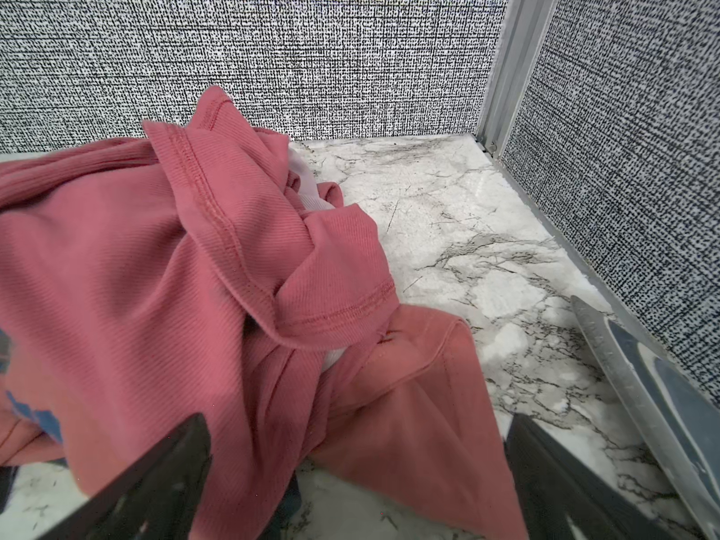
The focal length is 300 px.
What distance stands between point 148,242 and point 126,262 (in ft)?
0.034

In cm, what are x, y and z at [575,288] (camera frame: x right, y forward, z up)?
(17.2, 24.0, -1.3)

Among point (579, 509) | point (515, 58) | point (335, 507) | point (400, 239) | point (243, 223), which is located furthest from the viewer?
point (515, 58)

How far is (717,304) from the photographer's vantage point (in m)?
0.215

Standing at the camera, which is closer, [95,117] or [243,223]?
[243,223]

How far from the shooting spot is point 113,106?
36.7cm

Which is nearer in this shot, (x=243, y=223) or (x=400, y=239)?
(x=243, y=223)

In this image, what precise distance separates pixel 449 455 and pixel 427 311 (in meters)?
0.078

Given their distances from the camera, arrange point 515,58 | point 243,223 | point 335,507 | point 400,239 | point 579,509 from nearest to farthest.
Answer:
1. point 579,509
2. point 243,223
3. point 335,507
4. point 400,239
5. point 515,58

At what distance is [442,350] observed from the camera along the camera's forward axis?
0.609ft

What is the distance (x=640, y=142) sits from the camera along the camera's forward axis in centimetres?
25.0

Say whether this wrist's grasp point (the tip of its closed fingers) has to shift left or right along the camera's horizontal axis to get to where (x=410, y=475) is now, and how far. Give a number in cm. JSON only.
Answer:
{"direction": "right", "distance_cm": 2.5}

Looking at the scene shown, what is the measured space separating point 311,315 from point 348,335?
0.067ft

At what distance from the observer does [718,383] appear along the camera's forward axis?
218 mm

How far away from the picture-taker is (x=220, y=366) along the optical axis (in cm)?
10.7

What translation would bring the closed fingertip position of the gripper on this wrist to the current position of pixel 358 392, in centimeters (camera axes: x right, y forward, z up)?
(0.0, 6.7, -1.3)

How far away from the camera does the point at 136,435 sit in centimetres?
9.5

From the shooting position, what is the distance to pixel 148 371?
0.332 feet

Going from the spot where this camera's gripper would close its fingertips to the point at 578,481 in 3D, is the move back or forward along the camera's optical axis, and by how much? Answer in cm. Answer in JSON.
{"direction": "back", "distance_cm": 2.6}

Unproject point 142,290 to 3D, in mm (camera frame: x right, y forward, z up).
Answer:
(-79, 111, -7)

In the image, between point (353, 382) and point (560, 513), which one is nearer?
point (560, 513)

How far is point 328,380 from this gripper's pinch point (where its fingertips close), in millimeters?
59

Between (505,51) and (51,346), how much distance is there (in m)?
0.488

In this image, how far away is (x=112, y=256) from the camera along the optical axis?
0.108m

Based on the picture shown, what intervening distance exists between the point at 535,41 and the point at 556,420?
375mm

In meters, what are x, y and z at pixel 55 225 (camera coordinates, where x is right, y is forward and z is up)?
(-0.120, 0.119, 0.017)

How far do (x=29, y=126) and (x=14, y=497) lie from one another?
1.383 feet
